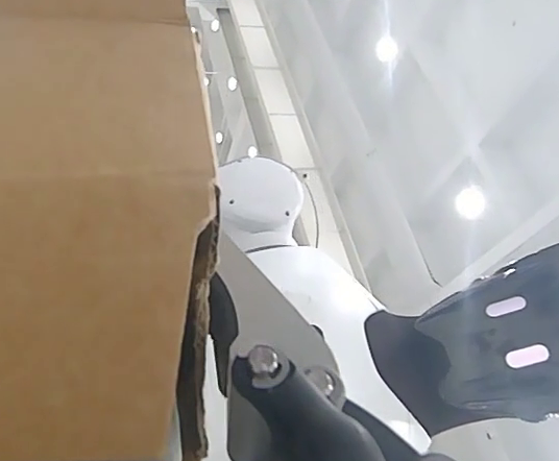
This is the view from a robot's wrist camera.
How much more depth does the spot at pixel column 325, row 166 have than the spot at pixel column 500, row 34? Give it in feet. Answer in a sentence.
Behind the spot at pixel column 500, row 34, at a greater camera distance, sits the spot at pixel column 325, row 166, by 5.6 feet.

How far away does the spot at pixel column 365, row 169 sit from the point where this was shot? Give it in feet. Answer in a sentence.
The spot at pixel column 365, row 169 is at a depth of 18.1 feet.

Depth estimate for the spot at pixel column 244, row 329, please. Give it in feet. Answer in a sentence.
The spot at pixel column 244, row 329 has a depth from the camera of 0.3 feet.

